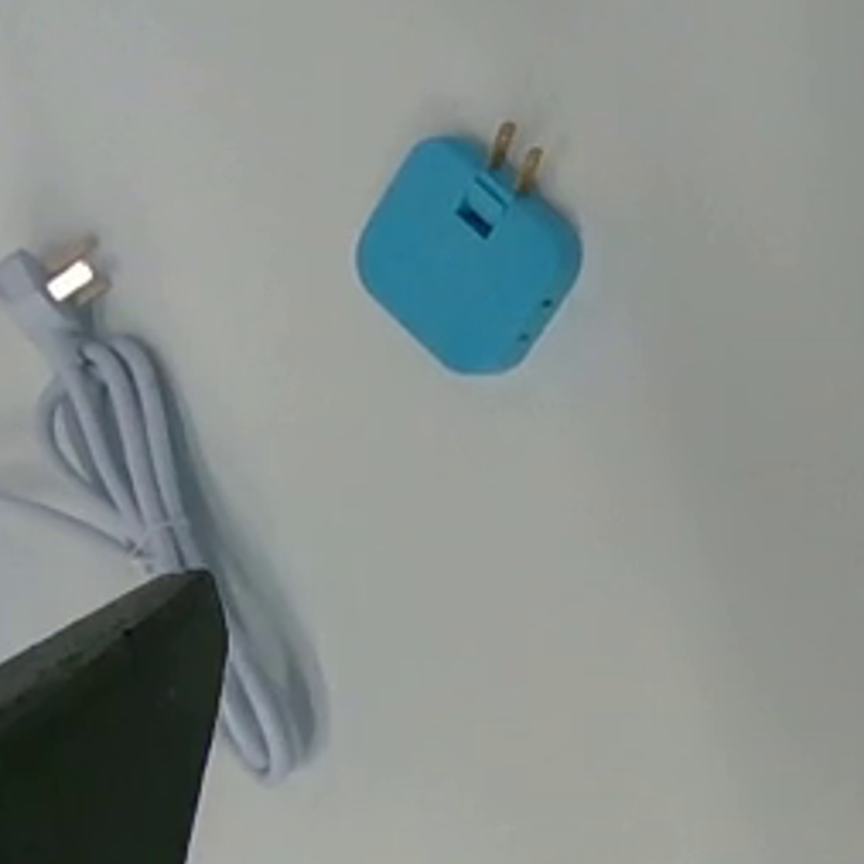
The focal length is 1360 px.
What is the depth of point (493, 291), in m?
0.414
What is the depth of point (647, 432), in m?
0.409
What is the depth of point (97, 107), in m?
0.511
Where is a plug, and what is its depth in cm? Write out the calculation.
Location: (466, 254)
Endpoints: (403, 328), (537, 178)
Size in the image = sqrt((537 - 403)^2 + (328 - 178)^2) = 201 px
True size ≈ 6.3 cm
Depth = focal length * true size / size in the image = 1360 * 6.3 / 201 = 42.6 cm
